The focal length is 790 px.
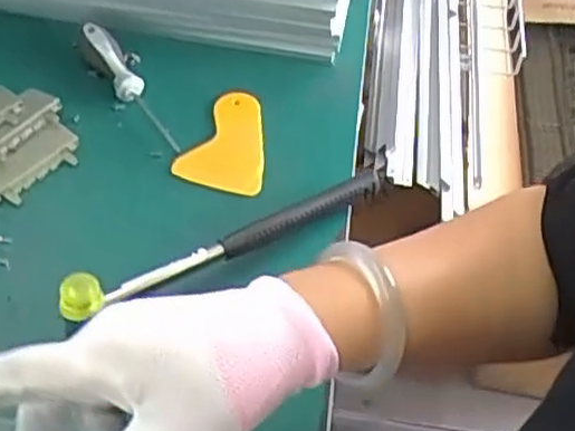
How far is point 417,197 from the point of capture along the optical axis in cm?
84.8

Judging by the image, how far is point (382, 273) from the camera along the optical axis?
39.9 centimetres

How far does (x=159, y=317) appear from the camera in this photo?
373mm

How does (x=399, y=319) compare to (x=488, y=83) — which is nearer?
(x=399, y=319)

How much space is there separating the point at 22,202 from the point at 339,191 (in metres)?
0.236

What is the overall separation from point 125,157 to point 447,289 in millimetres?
310

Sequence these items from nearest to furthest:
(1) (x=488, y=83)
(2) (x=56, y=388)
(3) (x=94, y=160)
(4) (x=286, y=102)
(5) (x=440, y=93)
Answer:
(2) (x=56, y=388), (3) (x=94, y=160), (4) (x=286, y=102), (1) (x=488, y=83), (5) (x=440, y=93)

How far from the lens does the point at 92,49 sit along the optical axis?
26.85 inches

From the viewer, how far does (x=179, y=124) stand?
2.087ft

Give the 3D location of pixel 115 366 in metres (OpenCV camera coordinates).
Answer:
(-0.072, 0.063, 0.339)

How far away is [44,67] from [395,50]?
0.489 m

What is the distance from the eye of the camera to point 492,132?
3.243 feet

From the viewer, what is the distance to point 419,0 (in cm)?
112.0

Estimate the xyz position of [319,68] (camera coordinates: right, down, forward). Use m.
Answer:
(0.030, -0.137, 0.731)

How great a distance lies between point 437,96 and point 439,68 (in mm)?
80

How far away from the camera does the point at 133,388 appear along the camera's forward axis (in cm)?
34.2

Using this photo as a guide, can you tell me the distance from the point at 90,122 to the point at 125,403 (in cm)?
35.1

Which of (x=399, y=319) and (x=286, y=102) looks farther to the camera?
(x=286, y=102)

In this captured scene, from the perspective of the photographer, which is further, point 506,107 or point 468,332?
point 506,107

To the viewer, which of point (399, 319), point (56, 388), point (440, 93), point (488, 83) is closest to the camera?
point (56, 388)

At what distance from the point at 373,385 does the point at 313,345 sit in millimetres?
63

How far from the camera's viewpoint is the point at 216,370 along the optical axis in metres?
0.344

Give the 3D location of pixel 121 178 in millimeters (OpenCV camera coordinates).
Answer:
(-128, -29, 619)
